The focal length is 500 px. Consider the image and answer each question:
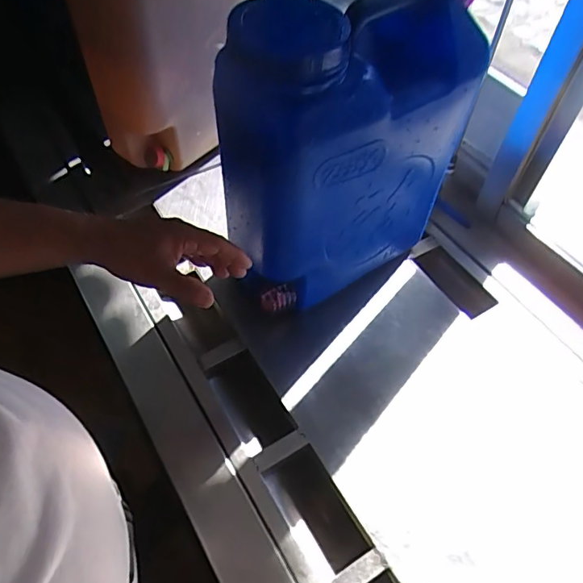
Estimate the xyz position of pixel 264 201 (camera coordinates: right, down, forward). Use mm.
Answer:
(-34, -114, 626)

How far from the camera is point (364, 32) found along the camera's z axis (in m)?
0.53

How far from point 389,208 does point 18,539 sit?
1.883 ft

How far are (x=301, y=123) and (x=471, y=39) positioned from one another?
24.8cm

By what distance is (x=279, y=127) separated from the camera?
0.55m

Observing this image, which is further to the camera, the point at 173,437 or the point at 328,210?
the point at 173,437

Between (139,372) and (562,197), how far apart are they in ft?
2.88

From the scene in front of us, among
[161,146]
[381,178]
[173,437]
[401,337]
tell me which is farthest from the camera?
[161,146]

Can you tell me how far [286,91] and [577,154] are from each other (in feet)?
2.66

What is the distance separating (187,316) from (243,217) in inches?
10.61

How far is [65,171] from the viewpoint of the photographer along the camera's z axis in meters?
1.02

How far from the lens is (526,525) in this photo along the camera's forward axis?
2.508 feet

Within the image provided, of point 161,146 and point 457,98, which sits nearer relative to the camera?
point 457,98

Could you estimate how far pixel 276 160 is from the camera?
1.922 ft

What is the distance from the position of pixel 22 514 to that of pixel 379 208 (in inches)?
21.33

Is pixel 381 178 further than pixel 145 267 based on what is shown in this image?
Yes

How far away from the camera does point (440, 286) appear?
0.90m

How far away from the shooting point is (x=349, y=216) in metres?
0.66

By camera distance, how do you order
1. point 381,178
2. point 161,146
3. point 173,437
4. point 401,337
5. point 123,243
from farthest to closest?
point 161,146 → point 401,337 → point 173,437 → point 381,178 → point 123,243

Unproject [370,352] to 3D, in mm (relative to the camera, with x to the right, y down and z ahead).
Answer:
(122, 95, 776)

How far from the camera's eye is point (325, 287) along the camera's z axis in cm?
79.4

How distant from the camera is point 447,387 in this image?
81.8 cm

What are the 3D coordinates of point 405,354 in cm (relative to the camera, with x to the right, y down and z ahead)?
(17.8, 9.9, 78.5)
